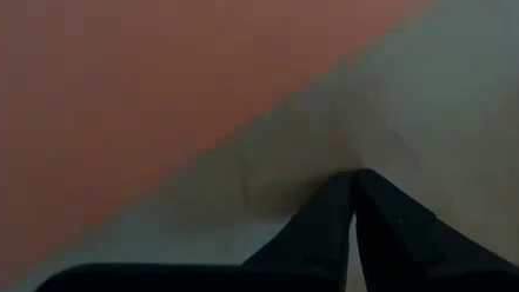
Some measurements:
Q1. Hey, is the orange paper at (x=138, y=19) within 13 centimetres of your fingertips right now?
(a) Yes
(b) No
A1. a

